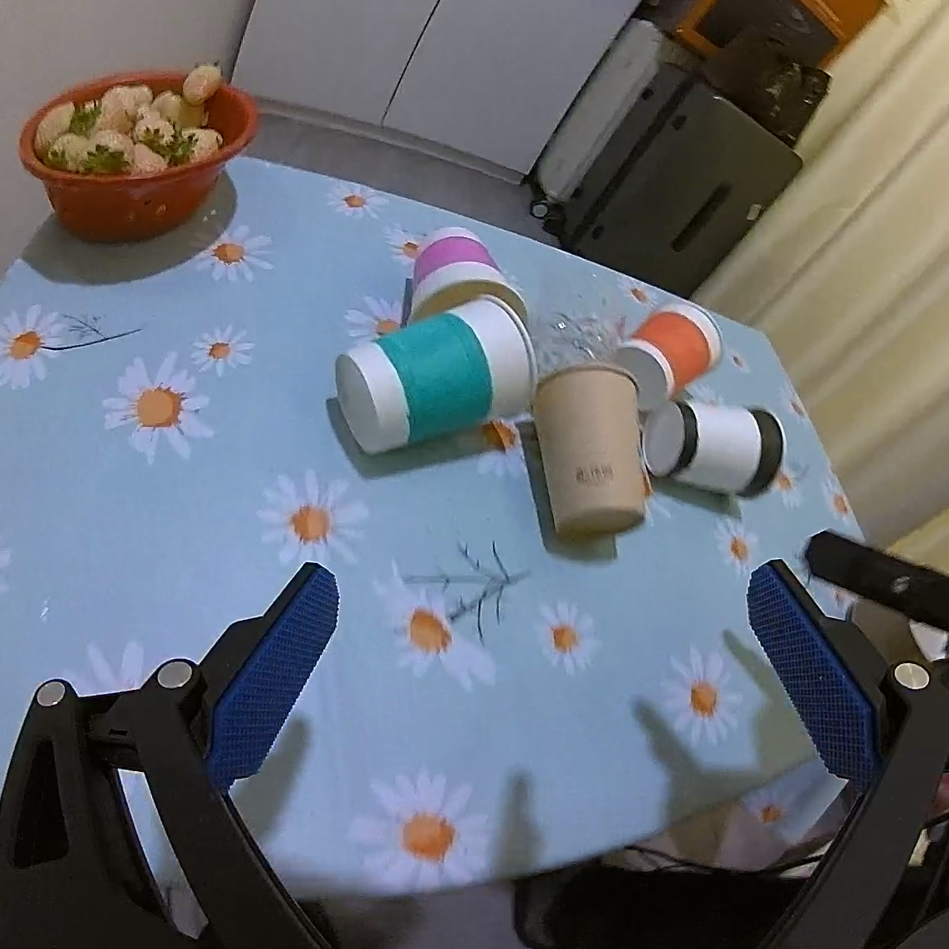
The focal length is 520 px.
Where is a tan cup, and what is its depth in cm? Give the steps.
Position in the image: (587, 428)
Edges: (581, 364), (596, 533)
Span in the image = √((596 − 581)² + (533 − 364)²) = 170 px
Physical span ≈ 9.8 cm
Depth = focal length × physical span ÷ span in the image = 520 × 9.8 ÷ 170 = 30.0 cm
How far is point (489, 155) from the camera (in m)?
1.474
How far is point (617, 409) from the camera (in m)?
0.295
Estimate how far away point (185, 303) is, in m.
0.253
